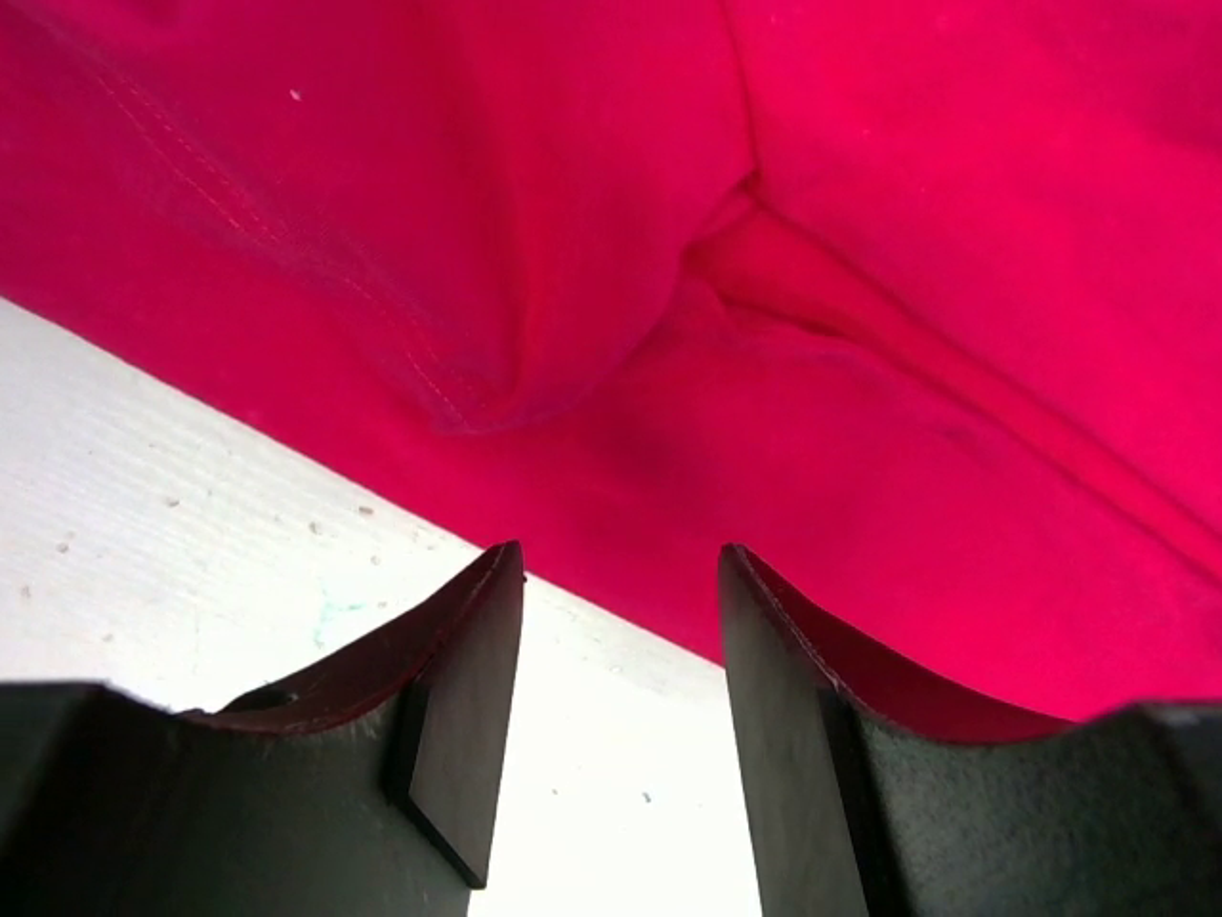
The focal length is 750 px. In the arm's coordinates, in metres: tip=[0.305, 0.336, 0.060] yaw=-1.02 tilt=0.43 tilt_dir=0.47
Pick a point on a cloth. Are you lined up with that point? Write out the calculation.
Cloth: at (631, 285)
Where the gripper would land: (614, 459)
Error right in the image: about 0.004 m
Error up in the image: about 0.046 m
Image right, in the arm's axes = (cos(yaw), sin(yaw)) = (cos(-1.02), sin(-1.02)) = (0.523, -0.852)
Image up, in the arm's axes = (-sin(yaw), cos(yaw)) = (0.852, 0.523)
Move = error right * image right + error up * image up = 0.004 * (0.523, -0.852) + 0.046 * (0.852, 0.523) = (0.041, 0.021) m
Target = tip + move = (0.305, 0.336) + (0.041, 0.021) = (0.346, 0.357) m
Length of the move = sqrt(0.041^2 + 0.021^2) = 0.046 m
Lined up (within 0.02 m)? 0.046 >= 0.02, so no
